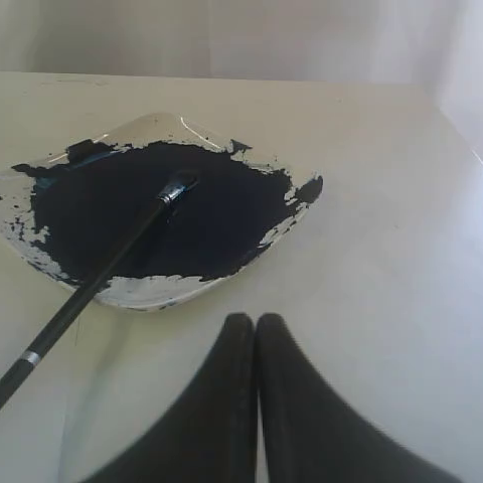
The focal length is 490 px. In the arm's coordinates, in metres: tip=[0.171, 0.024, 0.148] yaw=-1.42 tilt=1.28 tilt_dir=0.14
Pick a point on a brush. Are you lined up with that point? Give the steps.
Brush: at (76, 307)
Where the gripper would land if it went straight down: below the picture
Gap right in the picture ≈ -0.093 m
Gap up in the picture ≈ 0.132 m
Picture right, in the arm's axes = (cos(yaw), sin(yaw)) = (cos(-1.42), sin(-1.42)) = (0.150, -0.989)
Picture up, in the arm's axes = (-sin(yaw), cos(yaw)) = (0.989, 0.150)
Move = gap right × picture right + gap up × picture up = -0.093 × (0.150, -0.989) + 0.132 × (0.989, 0.150) = (0.117, 0.112) m
Target = tip + move = (0.171, 0.024) + (0.117, 0.112) = (0.288, 0.136) m
Length of the move = √(0.117² + 0.112²) = 0.162 m
Lined up (within 0.02 m)? 0.162 ≥ 0.02, so no
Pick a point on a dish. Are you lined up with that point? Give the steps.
Dish: at (157, 292)
Where the gripper would land if it went straight down: below the picture
Gap right in the picture ≈ -0.052 m
Gap up in the picture ≈ 0.170 m
Picture right, in the arm's axes = (cos(yaw), sin(yaw)) = (cos(-1.42), sin(-1.42)) = (0.150, -0.989)
Picture up, in the arm's axes = (-sin(yaw), cos(yaw)) = (0.989, 0.150)
Move = gap right × picture right + gap up × picture up = -0.052 × (0.150, -0.989) + 0.170 × (0.989, 0.150) = (0.160, 0.077) m
Target = tip + move = (0.171, 0.024) + (0.160, 0.077) = (0.331, 0.101) m
Length of the move = √(0.160² + 0.077²) = 0.178 m
Lined up (within 0.02 m)? 0.178 ≥ 0.02, so no
